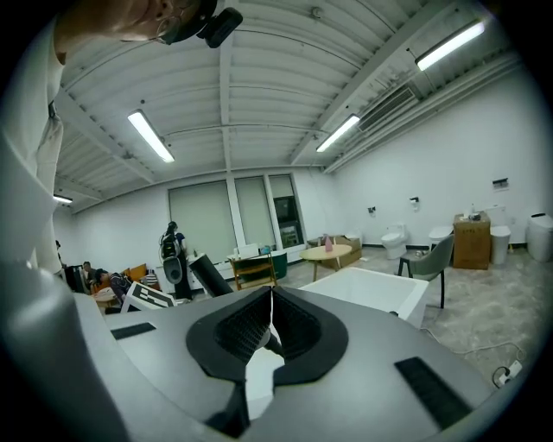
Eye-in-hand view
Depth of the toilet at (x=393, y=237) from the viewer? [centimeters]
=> About 195.9 cm from the camera.
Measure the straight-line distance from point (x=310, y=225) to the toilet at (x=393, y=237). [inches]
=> It's about 78.4 in.
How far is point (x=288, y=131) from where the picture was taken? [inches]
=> 87.1 in or so.
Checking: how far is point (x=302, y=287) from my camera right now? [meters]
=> Approximately 0.974 m.
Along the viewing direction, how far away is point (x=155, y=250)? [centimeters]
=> The depth is 242.1 cm.
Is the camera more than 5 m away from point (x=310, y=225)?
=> no
